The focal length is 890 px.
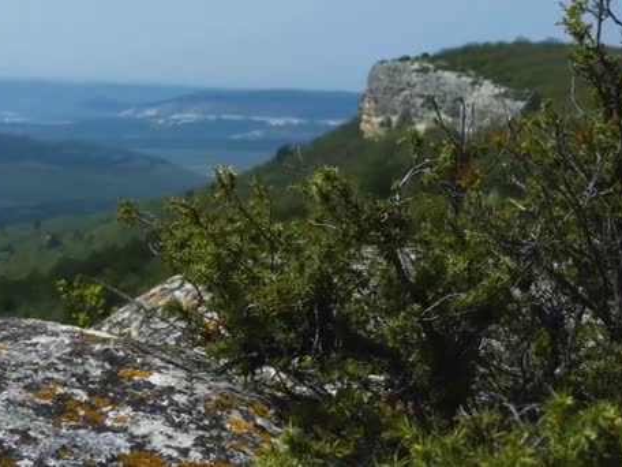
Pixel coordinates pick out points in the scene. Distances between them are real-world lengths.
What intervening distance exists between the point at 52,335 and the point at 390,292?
2.31 meters

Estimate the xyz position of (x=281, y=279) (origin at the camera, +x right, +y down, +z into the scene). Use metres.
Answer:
(-0.16, 0.24, 4.73)

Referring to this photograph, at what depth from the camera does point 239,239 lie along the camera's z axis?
504cm

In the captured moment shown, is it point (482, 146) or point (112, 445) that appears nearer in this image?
point (112, 445)

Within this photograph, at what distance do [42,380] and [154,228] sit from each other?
112 cm

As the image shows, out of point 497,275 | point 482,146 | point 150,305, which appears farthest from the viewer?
point 150,305

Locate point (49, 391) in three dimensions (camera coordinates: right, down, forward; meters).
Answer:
(-1.42, 0.86, 4.86)

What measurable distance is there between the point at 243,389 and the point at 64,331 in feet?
4.31

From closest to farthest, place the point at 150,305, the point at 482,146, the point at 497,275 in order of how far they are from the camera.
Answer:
1. the point at 497,275
2. the point at 482,146
3. the point at 150,305

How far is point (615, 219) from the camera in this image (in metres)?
5.10

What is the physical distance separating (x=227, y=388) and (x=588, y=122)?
2744 millimetres

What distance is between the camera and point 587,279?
5.18 m

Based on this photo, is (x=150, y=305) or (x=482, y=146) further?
(x=150, y=305)

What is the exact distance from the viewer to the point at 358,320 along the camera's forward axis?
488 centimetres

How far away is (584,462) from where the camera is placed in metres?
2.74

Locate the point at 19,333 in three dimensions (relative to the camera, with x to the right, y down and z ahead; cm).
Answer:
(-185, 64, 568)

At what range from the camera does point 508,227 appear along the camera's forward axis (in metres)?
5.27

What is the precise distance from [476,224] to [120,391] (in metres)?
2.20

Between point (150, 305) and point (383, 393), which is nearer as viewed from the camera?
point (383, 393)

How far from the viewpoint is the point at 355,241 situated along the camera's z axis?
15.6ft

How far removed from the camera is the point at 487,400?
4782mm

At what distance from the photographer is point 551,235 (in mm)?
5148

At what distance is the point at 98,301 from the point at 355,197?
16.4 ft
